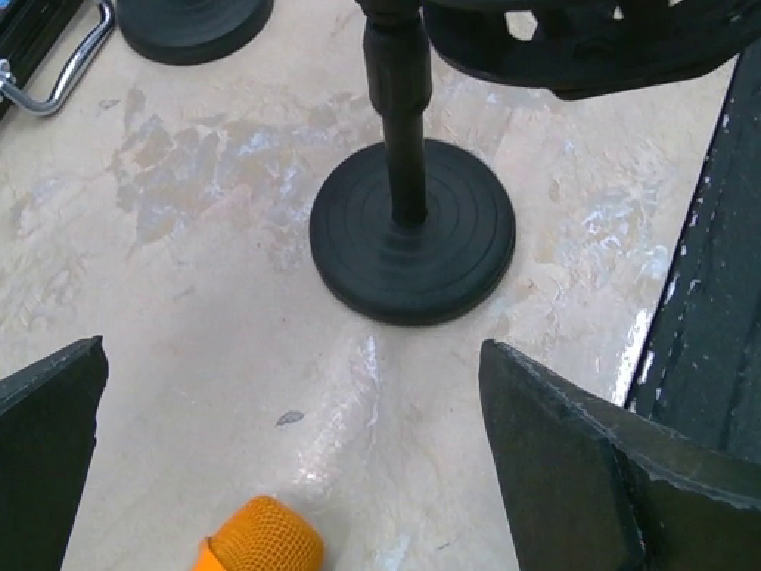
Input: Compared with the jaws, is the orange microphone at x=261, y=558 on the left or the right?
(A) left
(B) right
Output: A
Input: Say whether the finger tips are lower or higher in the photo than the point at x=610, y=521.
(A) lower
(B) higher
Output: B
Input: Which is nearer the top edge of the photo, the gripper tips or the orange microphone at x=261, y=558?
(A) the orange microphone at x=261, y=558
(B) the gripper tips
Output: B
